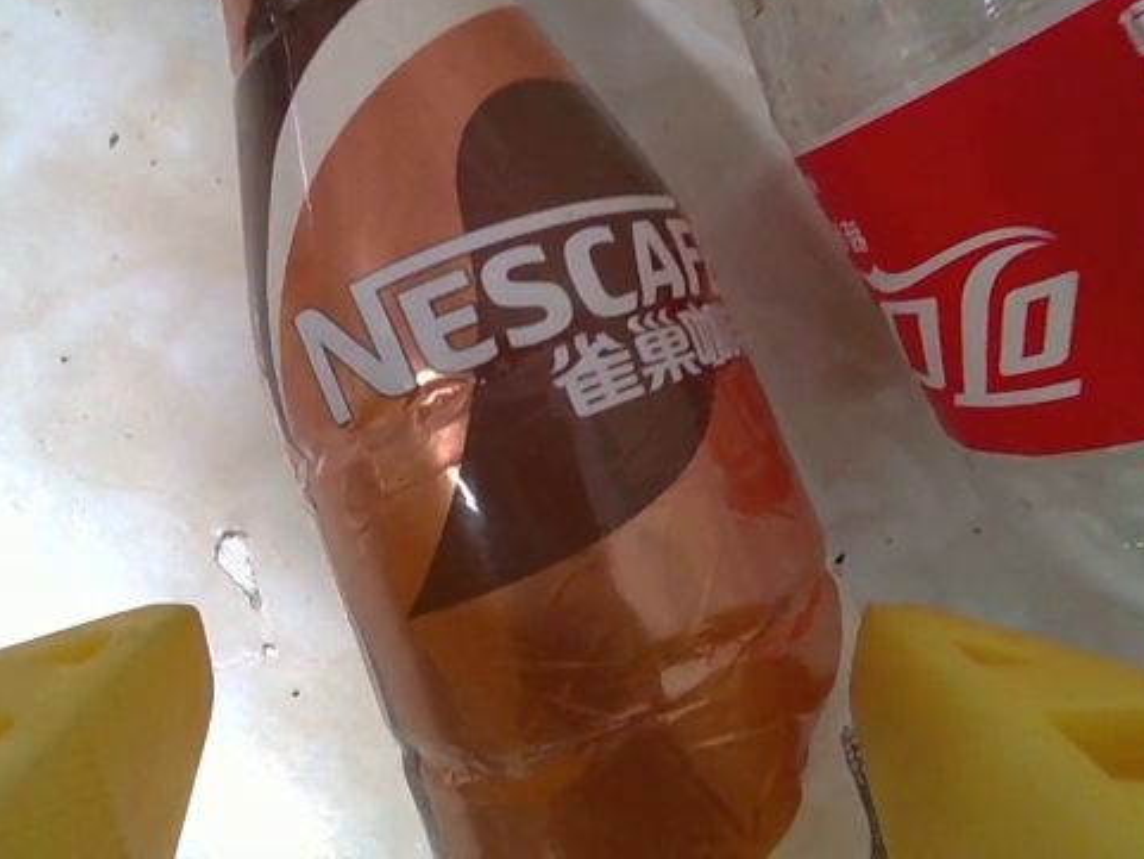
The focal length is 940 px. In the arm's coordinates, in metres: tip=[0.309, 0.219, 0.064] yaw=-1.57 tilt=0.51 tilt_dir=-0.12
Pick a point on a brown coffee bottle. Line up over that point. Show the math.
Brown coffee bottle: at (507, 434)
Spot straight below the gripper: (534, 651)
Gap right in the picture ≈ -0.003 m
Gap up in the picture ≈ 0.022 m
Picture right, in the arm's axes = (cos(yaw), sin(yaw)) = (cos(-1.57), sin(-1.57)) = (0.001, -1.000)
Picture up, in the arm's axes = (-sin(yaw), cos(yaw)) = (1.000, 0.001)
Move = gap right × picture right + gap up × picture up = -0.003 × (0.001, -1.000) + 0.022 × (1.000, 0.001) = (0.022, 0.003) m
New position = tip + move = (0.309, 0.219) + (0.022, 0.003) = (0.331, 0.222) m
Distance to move = √(0.022² + 0.003²) = 0.022 m
Lined up to begin with (within 0.02 m)? 0.022 ≥ 0.02, so no
